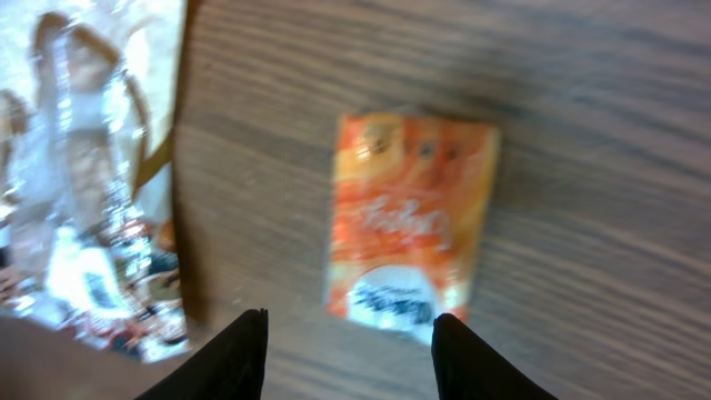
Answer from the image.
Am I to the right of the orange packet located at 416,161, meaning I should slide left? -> no
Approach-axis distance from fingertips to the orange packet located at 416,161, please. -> around 3.7 cm
